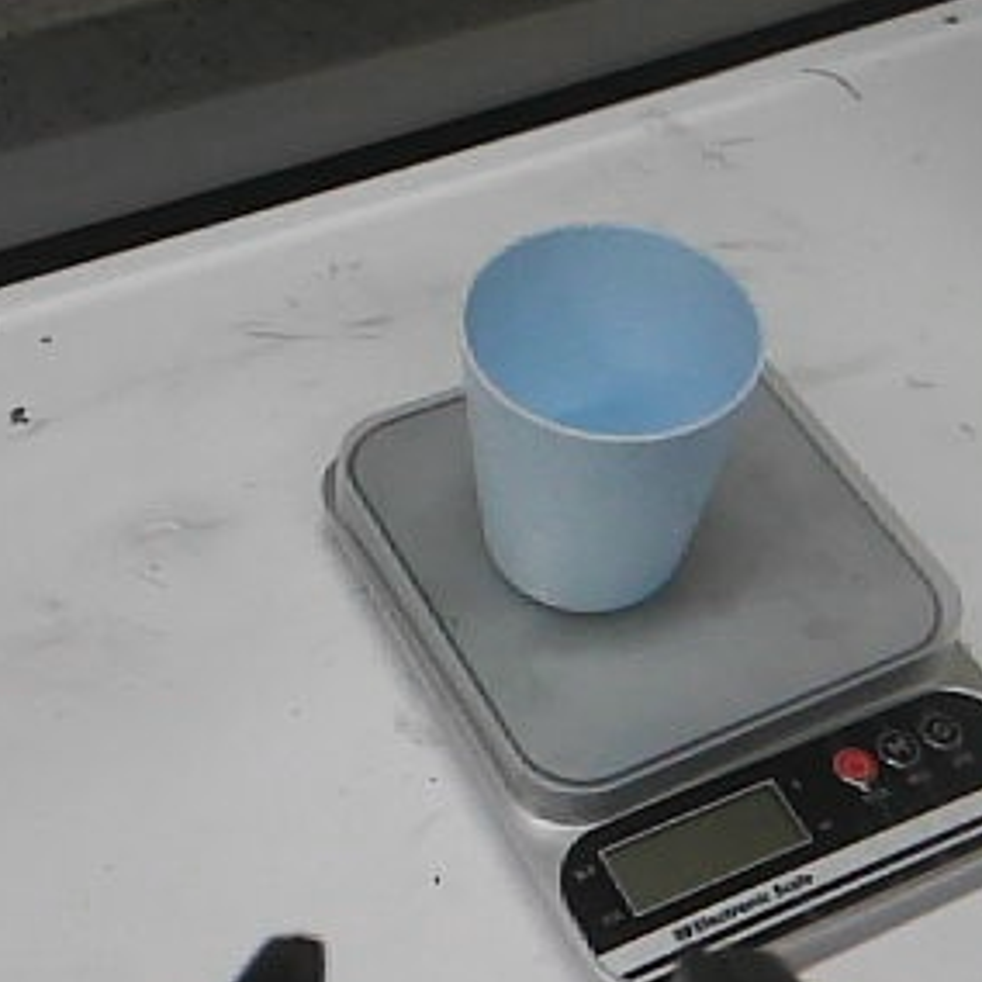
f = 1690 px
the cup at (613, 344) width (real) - 65 millimeters
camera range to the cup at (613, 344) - 455 millimeters
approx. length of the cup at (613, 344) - 99 millimeters
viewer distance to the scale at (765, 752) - 460 millimeters
